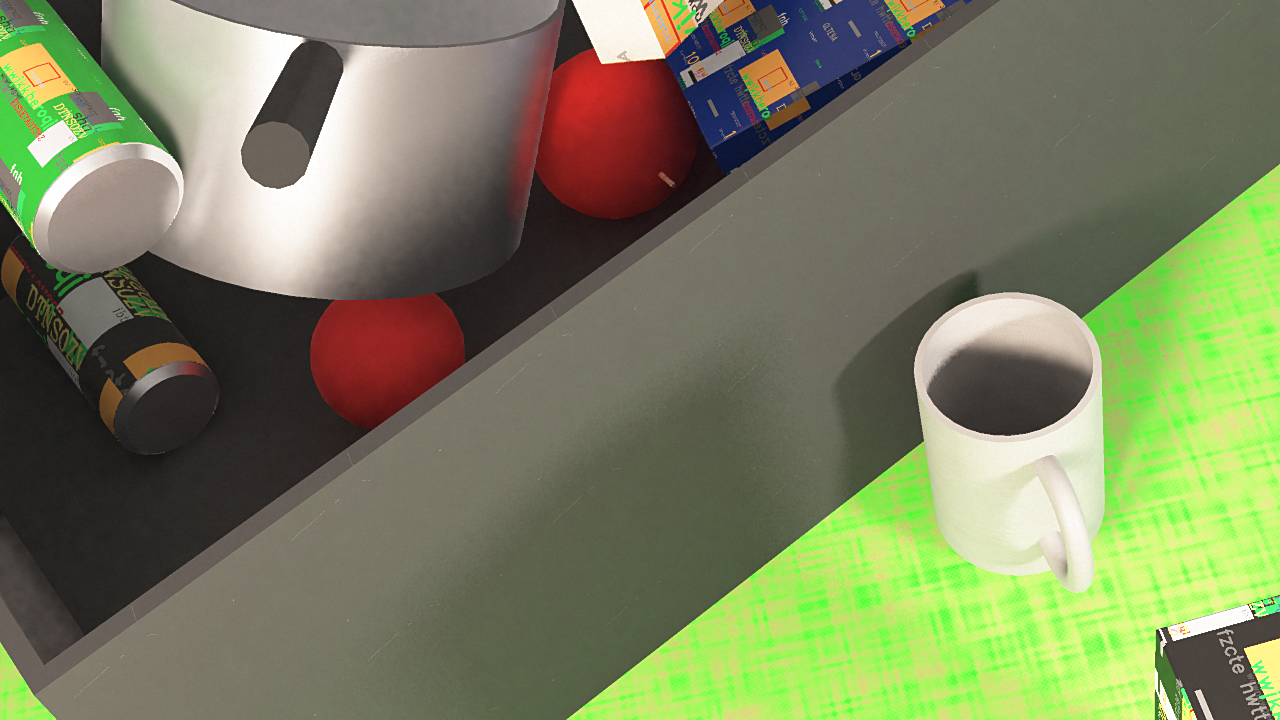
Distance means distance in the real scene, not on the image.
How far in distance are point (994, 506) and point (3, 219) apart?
0.519 meters

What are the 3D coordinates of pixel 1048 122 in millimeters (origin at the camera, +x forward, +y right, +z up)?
(794, 159, 93)

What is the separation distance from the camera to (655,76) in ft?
3.093

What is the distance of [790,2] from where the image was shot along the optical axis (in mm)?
893

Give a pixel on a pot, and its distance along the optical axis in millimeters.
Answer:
(382, 153), 831 millimeters

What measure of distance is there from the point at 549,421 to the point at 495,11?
0.321 meters

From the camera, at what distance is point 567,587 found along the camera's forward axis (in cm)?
78.1

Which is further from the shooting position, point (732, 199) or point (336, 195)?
point (336, 195)

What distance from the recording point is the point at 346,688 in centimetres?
73.1

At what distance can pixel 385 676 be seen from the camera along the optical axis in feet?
2.434

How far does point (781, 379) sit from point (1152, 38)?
0.201 meters

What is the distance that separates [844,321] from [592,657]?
0.171 meters

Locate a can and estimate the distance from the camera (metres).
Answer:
(115, 349), 0.934 metres

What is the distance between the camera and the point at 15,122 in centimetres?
81.6

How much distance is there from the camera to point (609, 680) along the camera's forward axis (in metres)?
0.842

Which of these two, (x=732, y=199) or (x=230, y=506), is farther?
(x=230, y=506)

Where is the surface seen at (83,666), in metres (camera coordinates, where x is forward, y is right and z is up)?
(0.638, -0.174, -0.096)

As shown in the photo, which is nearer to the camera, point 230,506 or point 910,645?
point 910,645

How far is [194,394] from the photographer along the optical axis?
0.941 m
